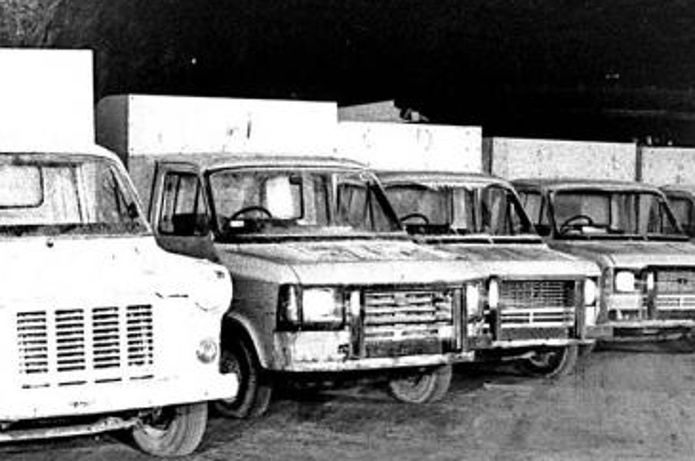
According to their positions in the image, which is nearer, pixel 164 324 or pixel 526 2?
pixel 164 324

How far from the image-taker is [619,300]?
12025 millimetres

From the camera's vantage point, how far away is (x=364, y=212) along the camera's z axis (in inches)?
418

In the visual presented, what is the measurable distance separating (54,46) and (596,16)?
9890 millimetres

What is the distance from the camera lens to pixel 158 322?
7.42 m

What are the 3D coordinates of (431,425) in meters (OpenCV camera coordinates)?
(0.57, 1.33, 9.16)

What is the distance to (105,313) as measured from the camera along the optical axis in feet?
23.8

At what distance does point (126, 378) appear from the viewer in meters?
7.29

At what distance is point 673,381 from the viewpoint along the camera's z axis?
11.2 m

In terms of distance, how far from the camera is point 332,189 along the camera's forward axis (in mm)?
10560

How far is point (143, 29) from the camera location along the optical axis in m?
21.1

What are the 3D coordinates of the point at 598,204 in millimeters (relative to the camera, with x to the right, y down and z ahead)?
(2493, -252, 13451)

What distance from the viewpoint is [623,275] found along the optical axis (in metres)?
12.1

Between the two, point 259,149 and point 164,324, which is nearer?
point 164,324

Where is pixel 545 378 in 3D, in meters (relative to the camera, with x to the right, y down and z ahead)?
(1.66, 1.24, 11.32)

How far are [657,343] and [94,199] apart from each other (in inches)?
289

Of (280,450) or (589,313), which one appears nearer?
(280,450)

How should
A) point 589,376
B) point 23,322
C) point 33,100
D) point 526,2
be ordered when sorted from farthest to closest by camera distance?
point 526,2, point 589,376, point 33,100, point 23,322

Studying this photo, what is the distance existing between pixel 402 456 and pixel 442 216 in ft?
13.1

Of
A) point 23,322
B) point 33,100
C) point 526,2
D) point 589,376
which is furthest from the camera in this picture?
point 526,2

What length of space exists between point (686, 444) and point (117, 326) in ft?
12.0

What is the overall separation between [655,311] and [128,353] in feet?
20.3

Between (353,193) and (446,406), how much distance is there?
1.87 m
